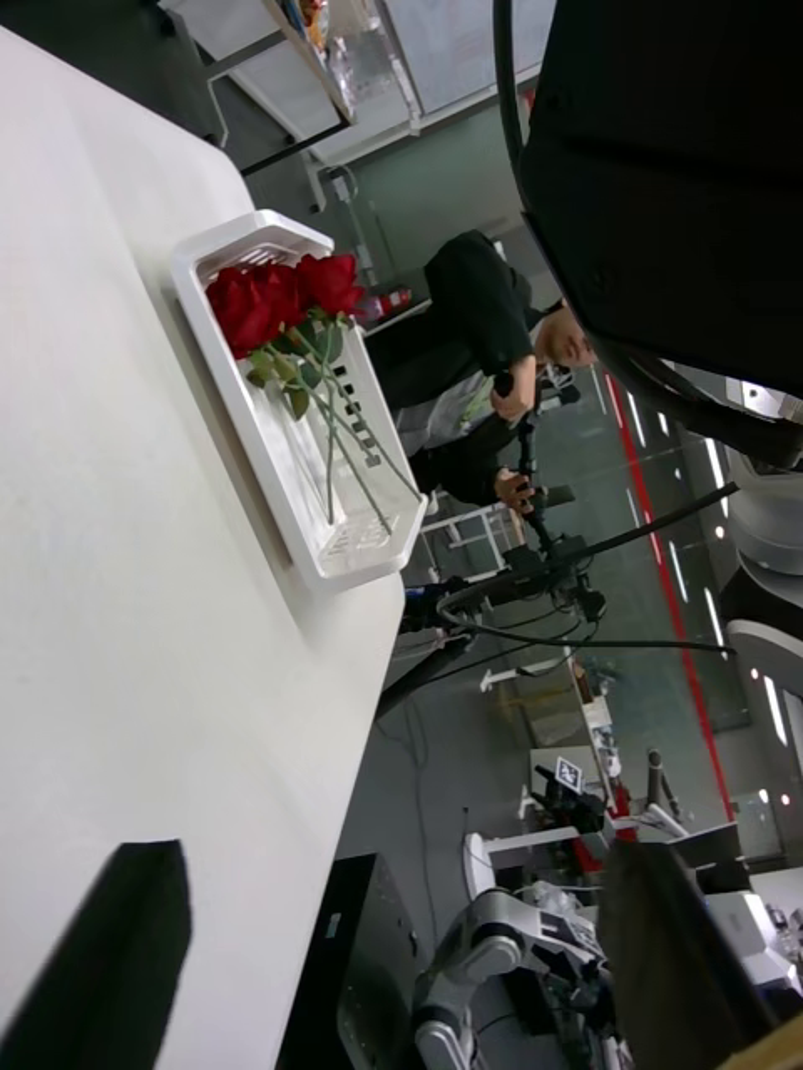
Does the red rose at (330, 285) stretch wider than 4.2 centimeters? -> Yes
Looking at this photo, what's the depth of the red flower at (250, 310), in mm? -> About 612 millimeters
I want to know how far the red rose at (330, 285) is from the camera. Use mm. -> About 704 millimeters
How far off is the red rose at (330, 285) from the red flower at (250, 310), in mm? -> About 127 millimeters
